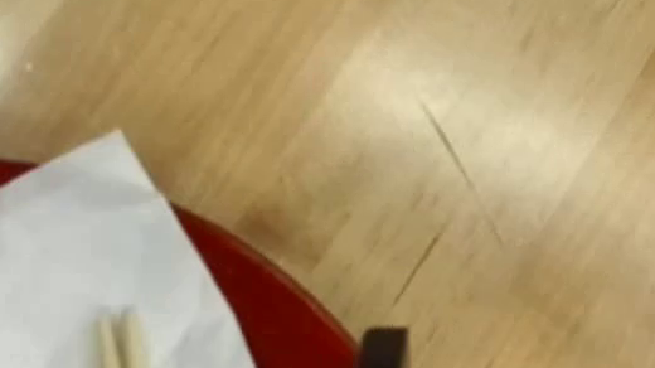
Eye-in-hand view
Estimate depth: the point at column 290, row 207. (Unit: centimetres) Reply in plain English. The camera sees the point at column 290, row 207 at a depth of 28.5 cm.
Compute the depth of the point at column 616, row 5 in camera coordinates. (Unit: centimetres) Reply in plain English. The distance between the lens and the point at column 616, row 5 is 30.6 cm.
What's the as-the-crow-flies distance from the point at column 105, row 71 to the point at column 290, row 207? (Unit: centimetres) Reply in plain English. The Euclidean distance from the point at column 105, row 71 to the point at column 290, row 207 measures 6.7 cm.
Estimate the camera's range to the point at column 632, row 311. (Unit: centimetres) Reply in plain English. The z-distance from the camera to the point at column 632, row 311 is 28.1 cm.
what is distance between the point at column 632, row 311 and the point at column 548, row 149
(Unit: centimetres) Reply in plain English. The actual distance between the point at column 632, row 311 and the point at column 548, row 149 is close to 5.9 cm.
